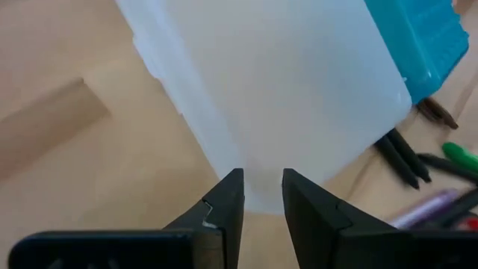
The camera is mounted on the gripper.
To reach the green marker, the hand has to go right.
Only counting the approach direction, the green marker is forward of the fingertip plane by 9.0 cm.
